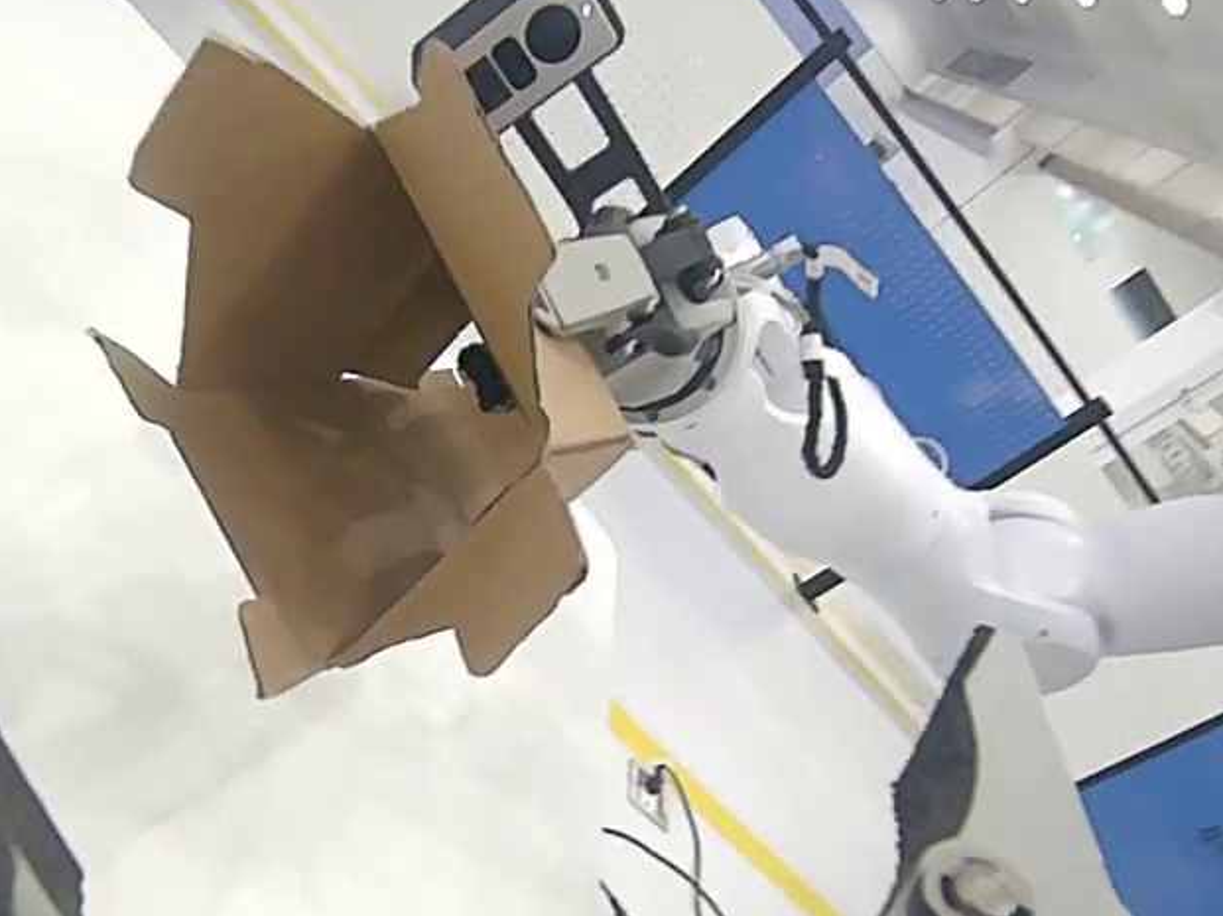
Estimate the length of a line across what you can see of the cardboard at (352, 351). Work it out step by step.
True size ≈ 13.2 cm
Edge pixels: (209, 42), (497, 664)
Apparent size = √((497 − 209)² + (664 − 42)²) = 685 px
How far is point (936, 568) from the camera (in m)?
0.486
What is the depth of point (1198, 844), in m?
3.216
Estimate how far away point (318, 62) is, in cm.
290.1
